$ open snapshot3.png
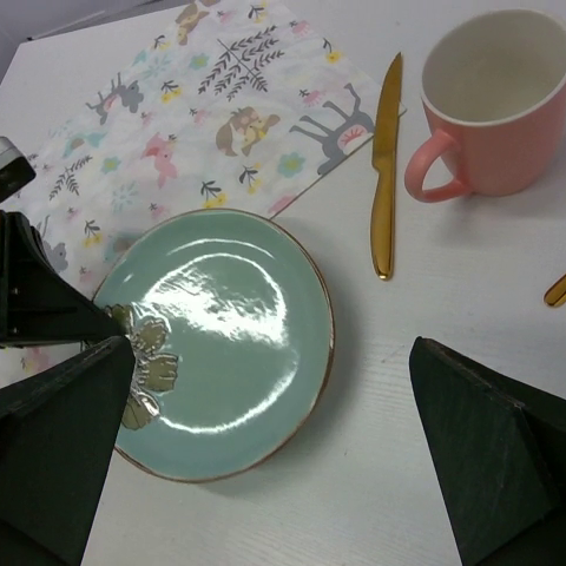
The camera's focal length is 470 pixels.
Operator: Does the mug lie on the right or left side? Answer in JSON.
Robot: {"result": "right"}
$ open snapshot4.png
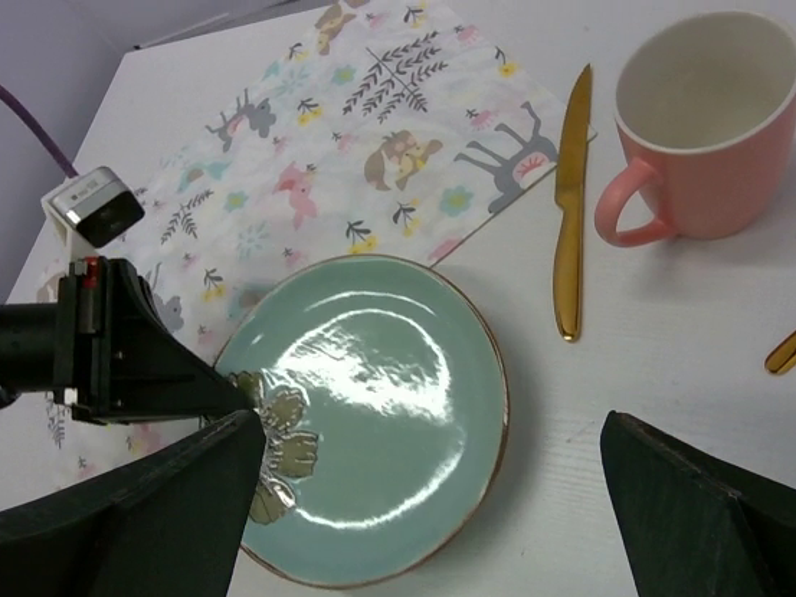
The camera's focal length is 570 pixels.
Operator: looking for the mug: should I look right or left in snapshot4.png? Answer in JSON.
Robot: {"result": "right"}
